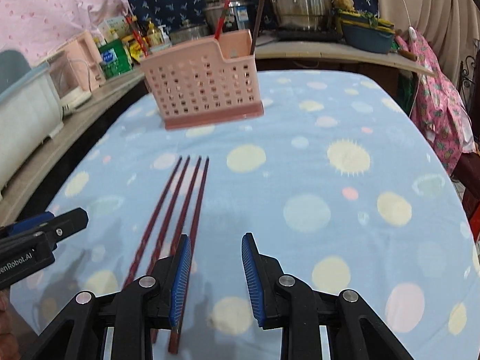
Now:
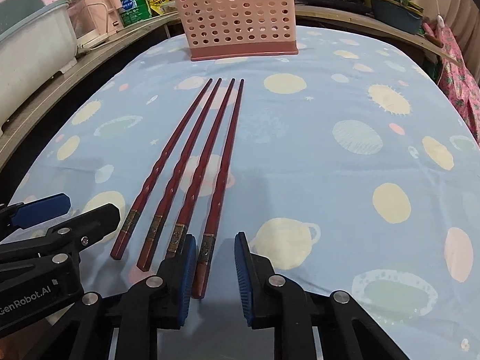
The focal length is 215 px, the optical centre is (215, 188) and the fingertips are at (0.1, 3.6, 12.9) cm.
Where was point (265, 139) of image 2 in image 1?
[223, 226]
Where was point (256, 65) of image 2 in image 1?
[221, 138]
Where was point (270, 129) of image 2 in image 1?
[228, 215]
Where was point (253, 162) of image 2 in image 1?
[212, 249]
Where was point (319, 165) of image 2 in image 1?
[266, 248]
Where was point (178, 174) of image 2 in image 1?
[154, 262]
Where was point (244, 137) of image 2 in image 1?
[206, 225]
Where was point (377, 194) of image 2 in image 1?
[318, 269]
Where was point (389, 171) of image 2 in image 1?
[334, 244]
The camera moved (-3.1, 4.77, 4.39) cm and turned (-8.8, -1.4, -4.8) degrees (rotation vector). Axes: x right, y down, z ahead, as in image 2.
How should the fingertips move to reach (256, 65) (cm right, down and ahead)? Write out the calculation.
Same point in image 1: (221, 138)
Lens distortion: too large to triangulate
Depth by eye ≈ 26.5 cm
Right of the camera ≈ 5.7 cm
Down from the camera ≈ -17.4 cm
Offset = (right, down, depth) − fingertips = (5.7, -17.4, 26.5) − (0.1, 3.6, 12.9) = (5.6, -21.0, 13.6) cm
Between the fingers? no
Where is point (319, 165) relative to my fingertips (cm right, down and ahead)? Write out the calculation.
Same point in image 1: (266, 248)
Lens distortion: too large to triangulate
Depth by eye ≈ 14.9 cm
Right of the camera ≈ 7.9 cm
Down from the camera ≈ -1.7 cm
Offset = (right, down, depth) − fingertips = (7.9, -1.7, 14.9) − (0.1, 3.6, 12.9) = (7.8, -5.3, 2.0) cm
Between the fingers? no
